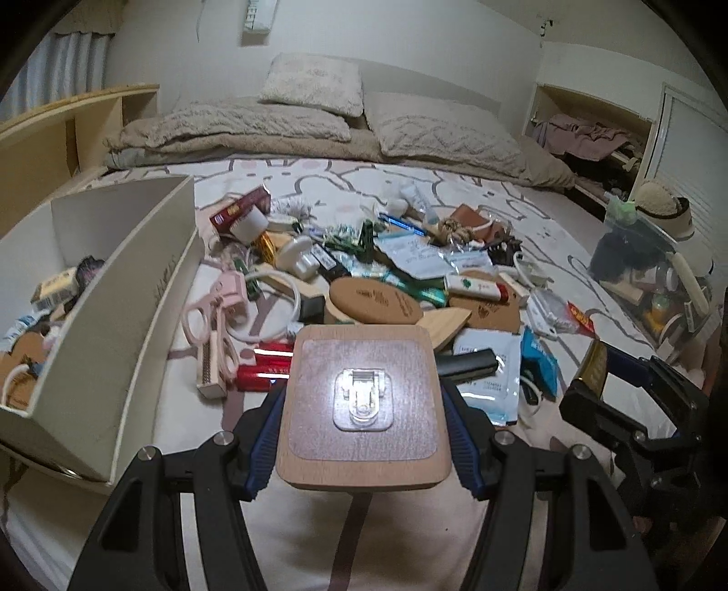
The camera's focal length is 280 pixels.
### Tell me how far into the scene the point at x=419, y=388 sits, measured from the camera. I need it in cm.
10.7 cm.

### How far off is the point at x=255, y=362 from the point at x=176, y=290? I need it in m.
0.111 m.

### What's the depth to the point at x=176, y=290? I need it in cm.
22.8 cm.

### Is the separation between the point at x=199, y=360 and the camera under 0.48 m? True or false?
True.

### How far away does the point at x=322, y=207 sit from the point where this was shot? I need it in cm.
46.8 cm.

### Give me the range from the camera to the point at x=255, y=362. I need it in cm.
22.1 cm.

